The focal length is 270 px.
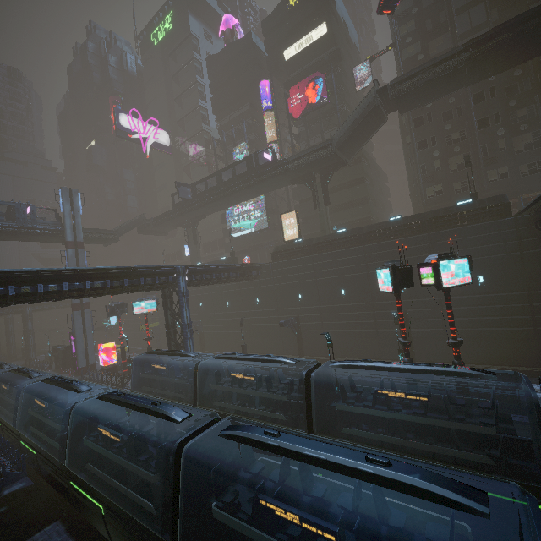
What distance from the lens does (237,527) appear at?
659 centimetres

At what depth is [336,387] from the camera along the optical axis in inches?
710

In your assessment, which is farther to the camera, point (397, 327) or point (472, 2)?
point (472, 2)

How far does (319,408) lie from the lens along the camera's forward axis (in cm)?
1301

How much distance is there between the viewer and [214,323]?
41.9 metres

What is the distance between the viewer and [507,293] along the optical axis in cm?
2194

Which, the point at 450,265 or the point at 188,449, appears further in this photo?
the point at 450,265

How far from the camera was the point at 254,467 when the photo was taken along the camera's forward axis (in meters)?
8.43

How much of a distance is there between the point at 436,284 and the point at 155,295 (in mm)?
47004

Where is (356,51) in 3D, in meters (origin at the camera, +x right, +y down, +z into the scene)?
(16.41, -41.97, 51.75)

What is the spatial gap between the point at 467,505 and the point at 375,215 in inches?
1558

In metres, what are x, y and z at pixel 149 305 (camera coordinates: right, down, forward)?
(-13.89, 4.02, 30.98)

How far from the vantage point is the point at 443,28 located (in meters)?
33.0

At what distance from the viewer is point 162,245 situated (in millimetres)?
79375

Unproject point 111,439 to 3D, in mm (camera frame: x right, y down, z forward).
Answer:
(-6493, 6872, 11023)

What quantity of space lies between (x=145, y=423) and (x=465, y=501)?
1208 centimetres

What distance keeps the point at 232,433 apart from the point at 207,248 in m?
59.1

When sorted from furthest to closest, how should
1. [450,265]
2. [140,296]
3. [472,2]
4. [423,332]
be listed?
[140,296] > [472,2] > [423,332] > [450,265]

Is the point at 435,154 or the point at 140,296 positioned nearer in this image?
the point at 435,154

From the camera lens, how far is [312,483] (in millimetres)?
7449

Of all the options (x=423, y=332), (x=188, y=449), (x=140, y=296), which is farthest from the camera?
(x=140, y=296)

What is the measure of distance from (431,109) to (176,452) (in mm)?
41613

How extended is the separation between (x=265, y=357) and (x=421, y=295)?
18.0 m
